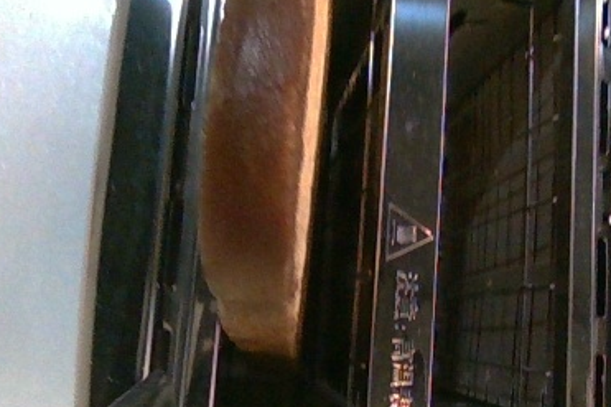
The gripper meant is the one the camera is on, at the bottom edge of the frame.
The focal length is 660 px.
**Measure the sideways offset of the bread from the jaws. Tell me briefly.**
For the bread: 0.028 metres to the left.

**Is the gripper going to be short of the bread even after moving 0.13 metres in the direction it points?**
No.

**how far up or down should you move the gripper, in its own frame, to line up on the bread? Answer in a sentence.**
Offset is 0.041 metres up.

